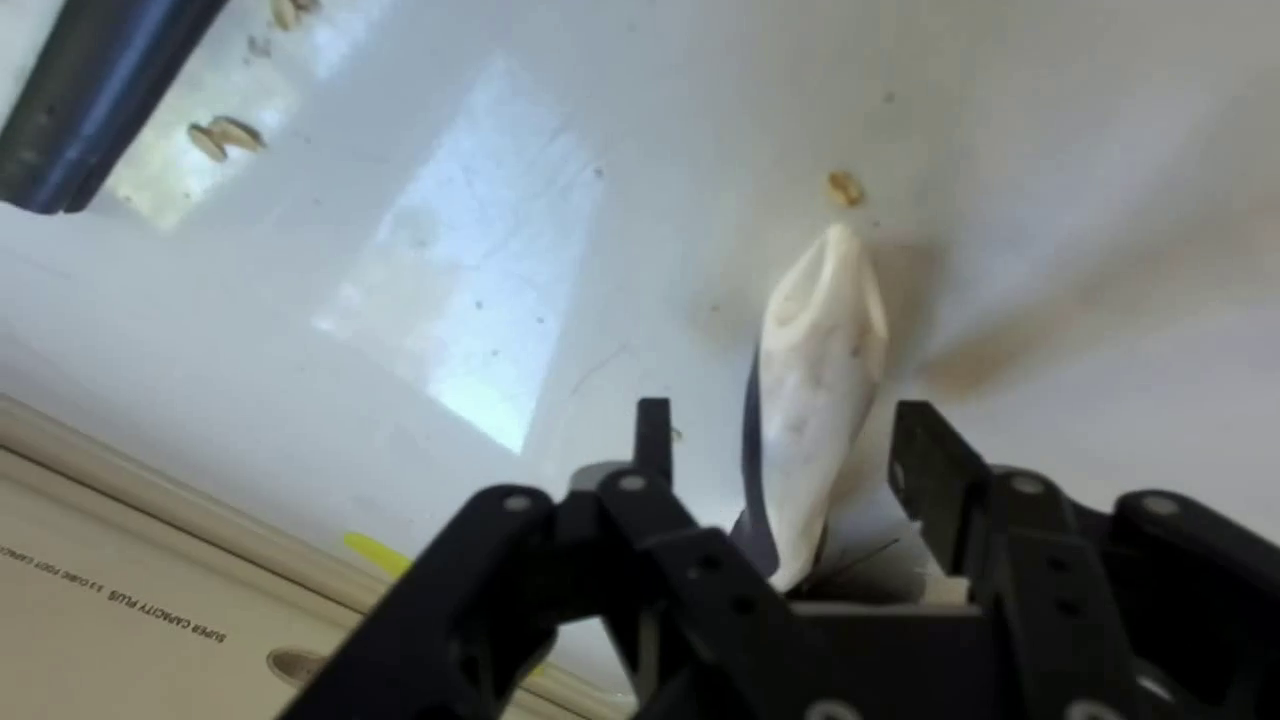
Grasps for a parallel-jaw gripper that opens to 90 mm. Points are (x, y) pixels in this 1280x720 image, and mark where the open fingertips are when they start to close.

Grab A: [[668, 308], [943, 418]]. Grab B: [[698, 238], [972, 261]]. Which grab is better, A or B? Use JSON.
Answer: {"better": "A", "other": "slips"}

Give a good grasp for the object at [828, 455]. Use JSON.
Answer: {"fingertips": [[700, 389], [893, 423]]}

